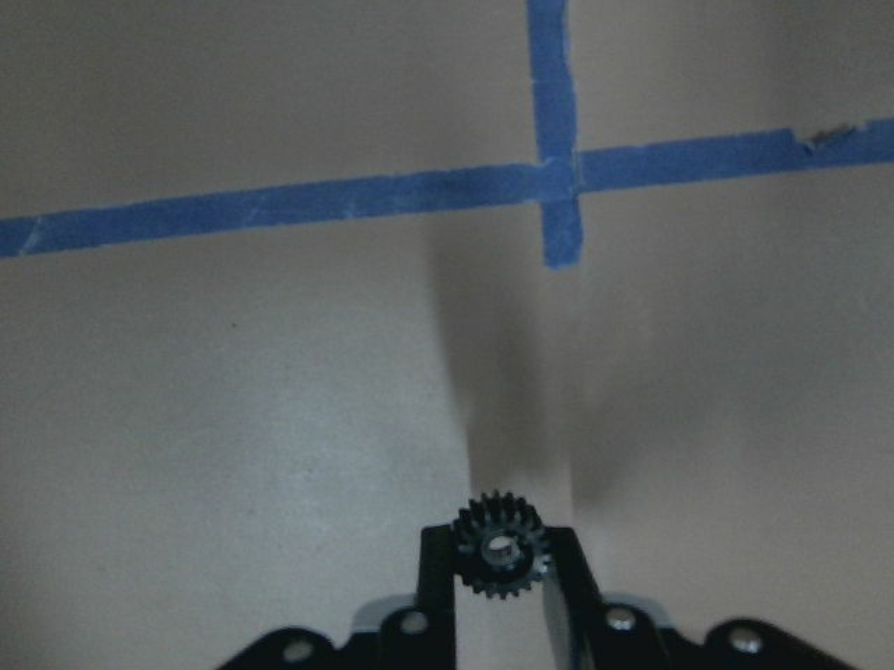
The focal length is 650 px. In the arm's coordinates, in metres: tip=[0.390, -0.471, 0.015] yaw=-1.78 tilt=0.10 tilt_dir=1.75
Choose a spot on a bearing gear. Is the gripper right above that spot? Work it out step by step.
Bearing gear: pixel (497, 533)
Going straight down, the gripper lands at: (497, 568)
Gap right in the picture ≈ 0.000 m
Gap up in the picture ≈ 0.014 m
Picture right, in the arm's axes = (cos(yaw), sin(yaw)) = (cos(-1.78), sin(-1.78)) = (-0.208, -0.978)
Picture up, in the arm's axes = (-sin(yaw), cos(yaw)) = (0.978, -0.208)
Move = gap right × picture right + gap up × picture up = 0.000 × (-0.208, -0.978) + 0.014 × (0.978, -0.208) = (0.014, -0.003) m
Target = tip + move = (0.390, -0.471) + (0.014, -0.003) = (0.404, -0.474) m
Distance to move = √(0.014² + (-0.003)²) = 0.014 m
Lined up (within 0.02 m)? 0.014 < 0.02, so yes
